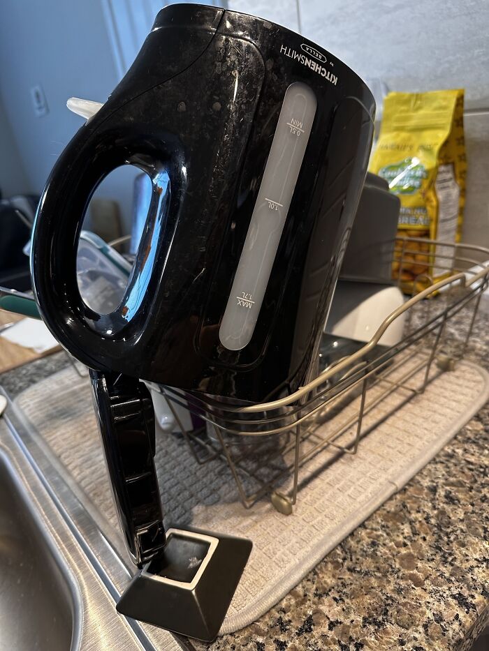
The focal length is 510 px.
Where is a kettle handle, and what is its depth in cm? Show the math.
Location: (68, 225)
Edges: (75, 355), (129, 102)
Apparent size = √((129 − 75)² + (355 − 102)²) = 259 px
True size ≈ 13.6 cm
Distance from the camera = focal length × true size / apparent size = 510 × 13.6 / 259 = 26.8 cm
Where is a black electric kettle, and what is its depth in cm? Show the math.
Location: (207, 226)
Edges: (136, 561), (266, 21)
Apparent size = √((266 − 136)² + (561 − 21)²) = 555 px
True size ≈ 29.8 cm
Distance from the camera = focal length × true size / apparent size = 510 × 29.8 / 555 = 27.4 cm
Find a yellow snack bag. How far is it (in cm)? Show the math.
Location: (423, 178)
Edges: (422, 93), (426, 285)
Apparent size = √((426 − 422)² + (285 − 93)²) = 192 px
True size ≈ 22.0 cm
Distance from the camera = focal length × true size / apparent size = 510 × 22.0 / 192 = 58.4 cm
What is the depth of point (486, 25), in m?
0.512
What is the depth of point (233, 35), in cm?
25.5
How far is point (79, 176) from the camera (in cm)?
25.8
